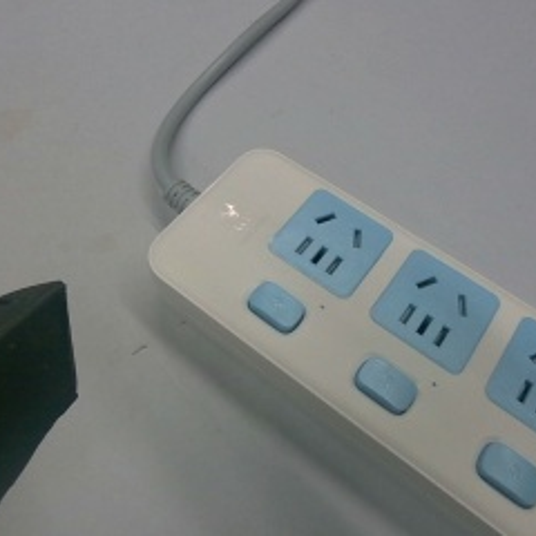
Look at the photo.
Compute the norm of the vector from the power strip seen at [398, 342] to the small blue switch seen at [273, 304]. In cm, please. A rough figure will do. I get 4 cm.
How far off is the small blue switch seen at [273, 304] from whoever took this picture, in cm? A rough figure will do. It's roughly 16 cm from the lens.
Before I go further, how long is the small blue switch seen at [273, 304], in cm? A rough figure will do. About 2 cm, I think.
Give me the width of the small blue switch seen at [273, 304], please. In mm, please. That'd be about 12 mm.
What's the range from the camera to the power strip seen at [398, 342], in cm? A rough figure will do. About 16 cm from the camera.
